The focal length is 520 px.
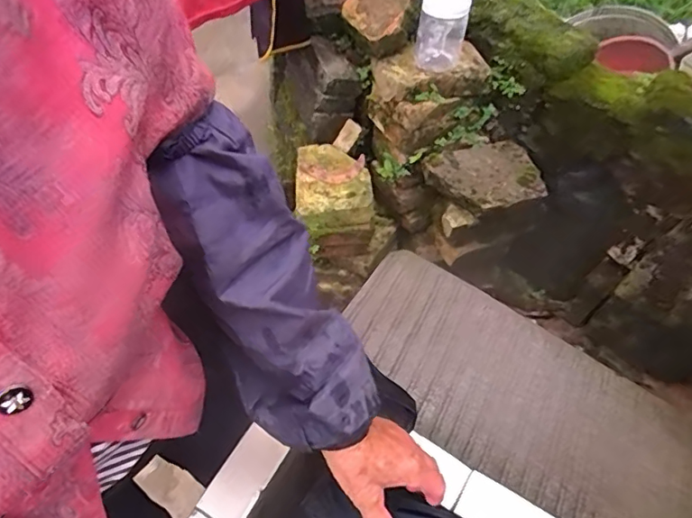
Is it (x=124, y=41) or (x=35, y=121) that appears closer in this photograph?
(x=35, y=121)

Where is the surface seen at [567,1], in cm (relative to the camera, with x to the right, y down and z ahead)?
(58.8, -69.2, 146.7)

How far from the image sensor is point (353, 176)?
3.730 feet

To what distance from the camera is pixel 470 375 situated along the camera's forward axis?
2.306 feet

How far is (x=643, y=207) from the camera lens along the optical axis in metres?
1.062

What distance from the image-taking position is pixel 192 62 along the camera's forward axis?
29.3 cm

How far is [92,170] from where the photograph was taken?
0.197 m

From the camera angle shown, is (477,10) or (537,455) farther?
(477,10)

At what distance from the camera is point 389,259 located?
0.786m

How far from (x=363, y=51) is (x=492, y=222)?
0.463 metres

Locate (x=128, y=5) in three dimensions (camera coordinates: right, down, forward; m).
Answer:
(-0.084, -0.098, 0.199)

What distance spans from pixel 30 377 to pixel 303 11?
3.806 ft

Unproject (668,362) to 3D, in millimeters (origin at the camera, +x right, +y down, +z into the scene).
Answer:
(758, 247, 1282)

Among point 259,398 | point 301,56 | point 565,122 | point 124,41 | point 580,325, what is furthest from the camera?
point 580,325

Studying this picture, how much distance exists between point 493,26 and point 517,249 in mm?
527

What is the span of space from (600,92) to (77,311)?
1055 mm

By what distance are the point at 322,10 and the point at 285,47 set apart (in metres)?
0.113

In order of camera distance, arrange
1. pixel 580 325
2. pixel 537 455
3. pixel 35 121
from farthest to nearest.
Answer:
pixel 580 325 > pixel 537 455 > pixel 35 121

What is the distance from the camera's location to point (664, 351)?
127.6 cm

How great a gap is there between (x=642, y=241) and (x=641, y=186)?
4.96 inches

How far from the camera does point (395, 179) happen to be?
116.1 cm

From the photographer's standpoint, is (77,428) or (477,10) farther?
(477,10)

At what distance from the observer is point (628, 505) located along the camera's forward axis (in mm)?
666
